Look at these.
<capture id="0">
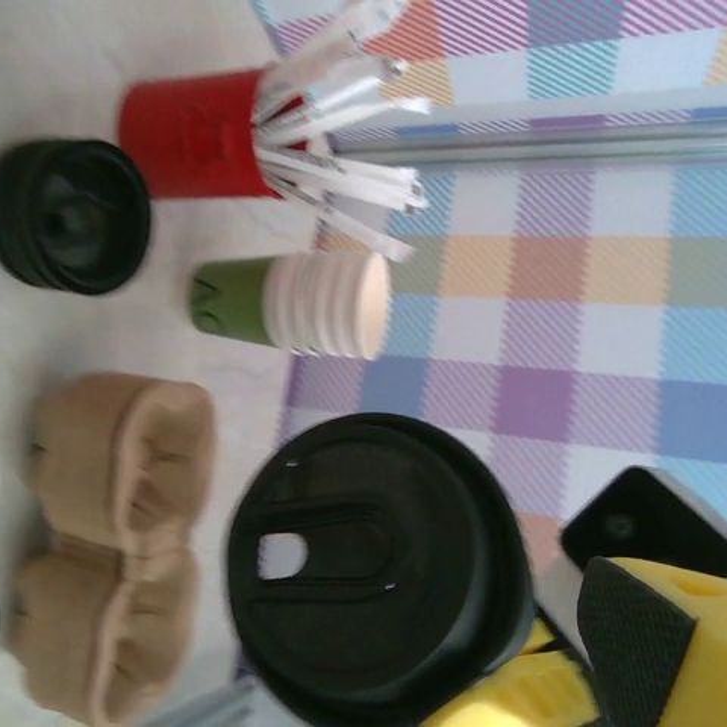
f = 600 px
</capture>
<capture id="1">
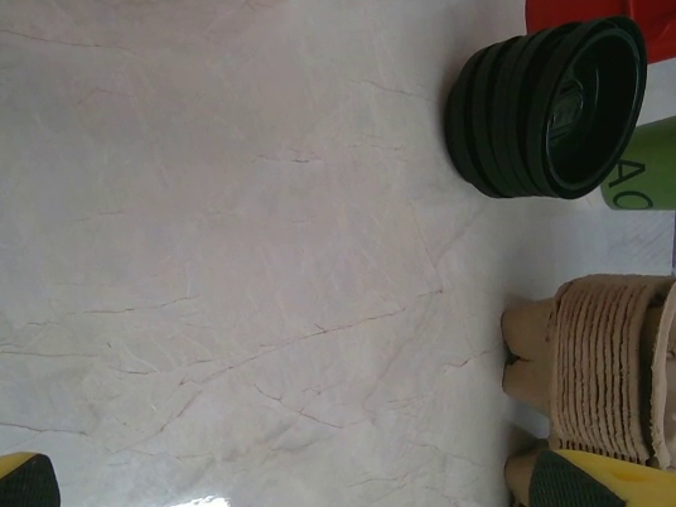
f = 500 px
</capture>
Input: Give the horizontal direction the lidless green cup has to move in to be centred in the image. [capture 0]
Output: right
